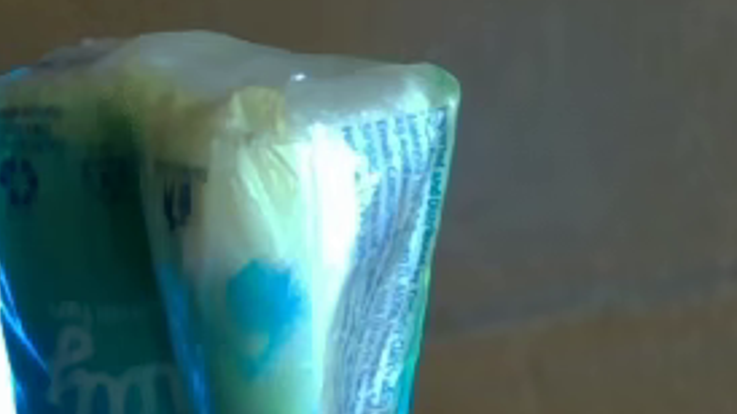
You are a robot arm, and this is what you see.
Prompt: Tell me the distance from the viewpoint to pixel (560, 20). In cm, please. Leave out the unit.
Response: 19.8

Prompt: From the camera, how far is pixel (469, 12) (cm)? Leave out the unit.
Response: 20.3

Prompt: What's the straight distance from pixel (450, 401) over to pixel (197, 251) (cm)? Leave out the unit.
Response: 17.2

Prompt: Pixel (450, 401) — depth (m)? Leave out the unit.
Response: 0.234

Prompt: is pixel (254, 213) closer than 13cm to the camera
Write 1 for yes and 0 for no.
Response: 1

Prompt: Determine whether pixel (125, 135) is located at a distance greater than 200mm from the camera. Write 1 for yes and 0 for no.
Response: 0

